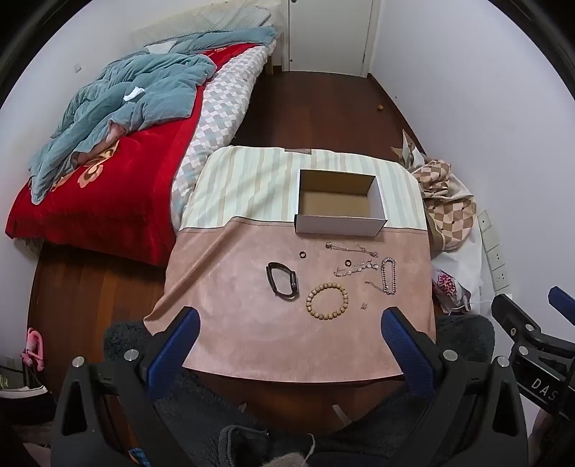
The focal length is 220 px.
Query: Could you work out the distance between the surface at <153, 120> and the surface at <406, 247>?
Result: ~86.1 cm.
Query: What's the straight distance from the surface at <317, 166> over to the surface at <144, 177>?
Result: ~45.2 cm.
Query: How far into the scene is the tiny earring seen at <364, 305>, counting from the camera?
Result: ~38.5 cm.
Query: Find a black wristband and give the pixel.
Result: <282, 281>
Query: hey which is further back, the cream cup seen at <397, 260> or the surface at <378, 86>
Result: The camera can't see the cream cup from here.
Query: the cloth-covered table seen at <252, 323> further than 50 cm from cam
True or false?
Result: False.
